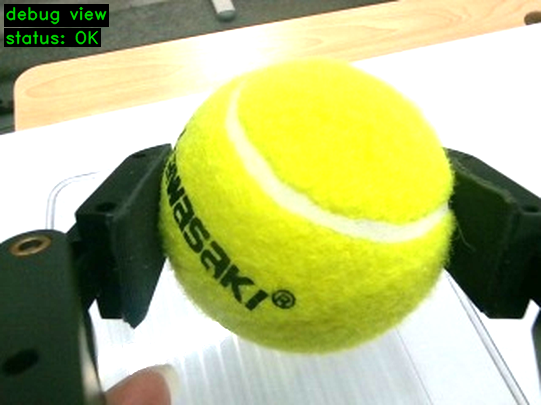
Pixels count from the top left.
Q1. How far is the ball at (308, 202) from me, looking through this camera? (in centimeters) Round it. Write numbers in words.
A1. seven centimetres

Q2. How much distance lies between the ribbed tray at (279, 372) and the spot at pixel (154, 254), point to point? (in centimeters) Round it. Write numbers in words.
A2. thirteen centimetres

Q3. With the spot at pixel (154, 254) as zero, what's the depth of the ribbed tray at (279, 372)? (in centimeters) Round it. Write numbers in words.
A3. ten centimetres

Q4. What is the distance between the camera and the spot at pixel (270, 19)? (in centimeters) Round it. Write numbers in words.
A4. one hundred thirty-nine centimetres

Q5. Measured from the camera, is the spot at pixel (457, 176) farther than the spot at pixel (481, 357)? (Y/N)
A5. N

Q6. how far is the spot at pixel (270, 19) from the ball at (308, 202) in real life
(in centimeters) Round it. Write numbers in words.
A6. one hundred forty-nine centimetres

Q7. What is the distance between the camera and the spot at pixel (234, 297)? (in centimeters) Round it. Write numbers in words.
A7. eight centimetres

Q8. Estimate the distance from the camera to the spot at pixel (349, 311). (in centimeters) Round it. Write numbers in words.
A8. seven centimetres

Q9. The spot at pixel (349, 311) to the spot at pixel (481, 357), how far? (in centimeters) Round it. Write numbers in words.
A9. eighteen centimetres

